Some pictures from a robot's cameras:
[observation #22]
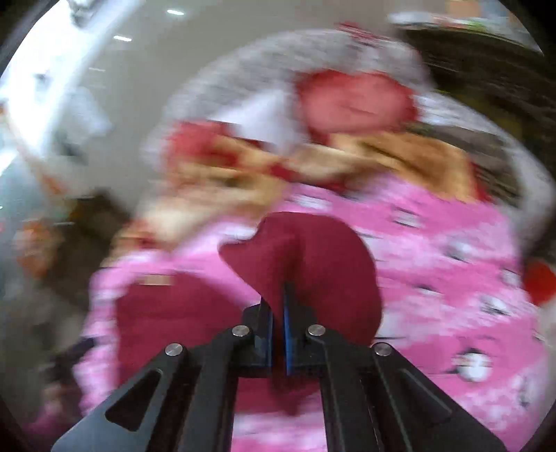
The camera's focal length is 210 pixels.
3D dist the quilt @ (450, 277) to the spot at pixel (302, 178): 30.8 centimetres
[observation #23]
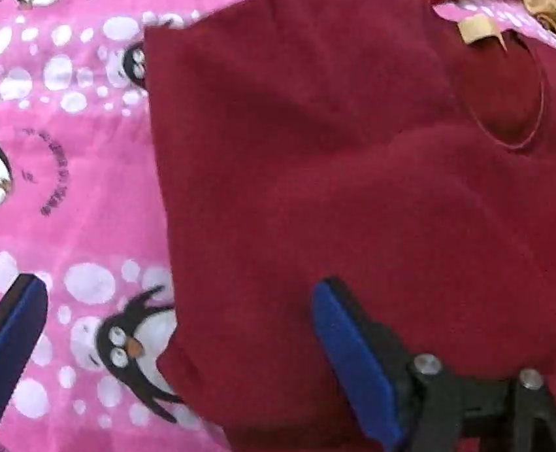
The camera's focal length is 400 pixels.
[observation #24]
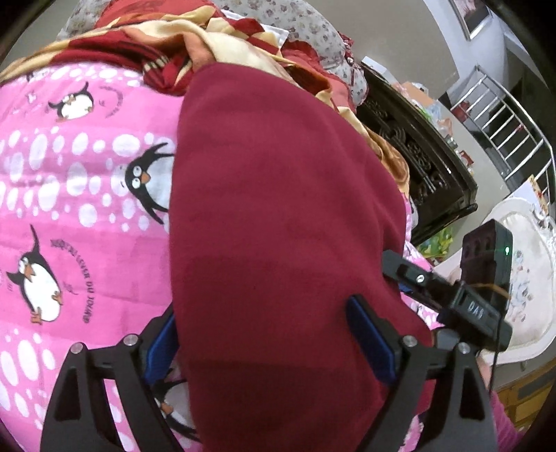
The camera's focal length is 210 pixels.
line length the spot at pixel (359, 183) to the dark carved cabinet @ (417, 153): 102.0 centimetres
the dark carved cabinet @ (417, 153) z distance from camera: 79.9 centimetres
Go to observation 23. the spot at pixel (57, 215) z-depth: 14.3 centimetres
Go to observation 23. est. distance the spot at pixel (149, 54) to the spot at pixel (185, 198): 7.6 centimetres
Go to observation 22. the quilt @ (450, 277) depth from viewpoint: 22.9 centimetres
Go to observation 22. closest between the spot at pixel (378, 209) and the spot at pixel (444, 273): the spot at pixel (444, 273)
